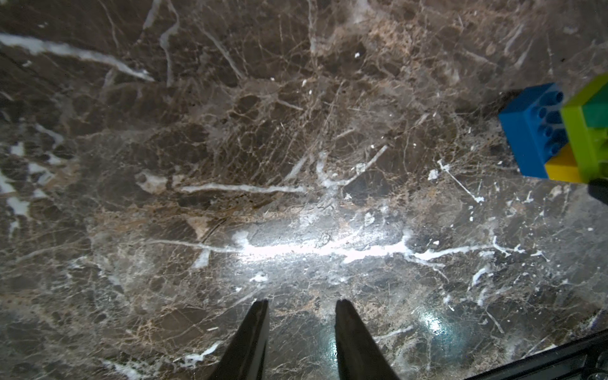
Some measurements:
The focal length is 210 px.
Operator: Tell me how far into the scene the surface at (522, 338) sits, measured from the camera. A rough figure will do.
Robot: approx. 24 cm
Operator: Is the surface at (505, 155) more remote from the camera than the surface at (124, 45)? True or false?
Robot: true
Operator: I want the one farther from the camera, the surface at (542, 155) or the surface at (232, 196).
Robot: the surface at (542, 155)
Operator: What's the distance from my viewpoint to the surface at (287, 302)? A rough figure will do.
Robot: approx. 17 cm
